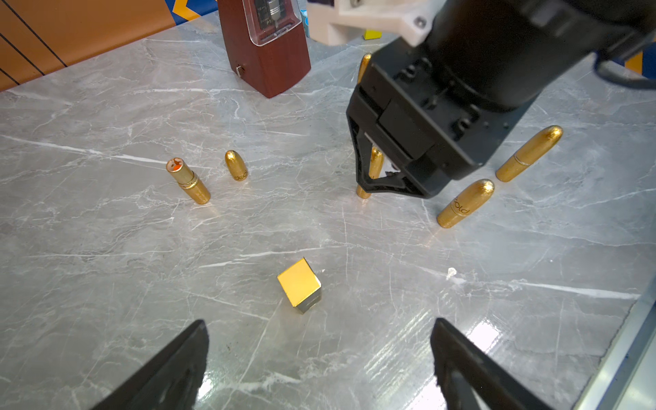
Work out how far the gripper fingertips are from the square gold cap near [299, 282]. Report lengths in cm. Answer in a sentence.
Measured at the fingertips, my distance to the square gold cap near [299, 282] is 6.2 cm.

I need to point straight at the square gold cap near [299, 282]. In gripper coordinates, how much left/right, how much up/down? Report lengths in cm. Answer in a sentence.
Move the gripper 1.5 cm to the left and 2.8 cm down.

